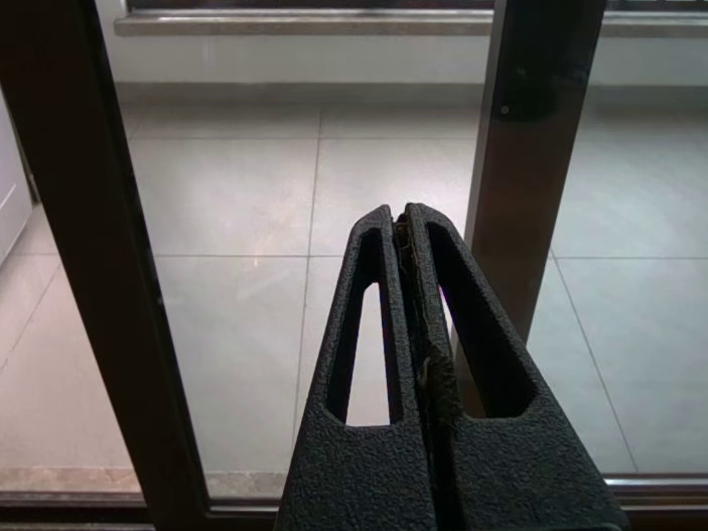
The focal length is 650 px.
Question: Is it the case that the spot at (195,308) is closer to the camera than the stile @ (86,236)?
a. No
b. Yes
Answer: a. No

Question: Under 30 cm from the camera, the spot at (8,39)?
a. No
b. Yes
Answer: a. No

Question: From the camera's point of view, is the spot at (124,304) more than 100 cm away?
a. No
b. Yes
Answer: a. No

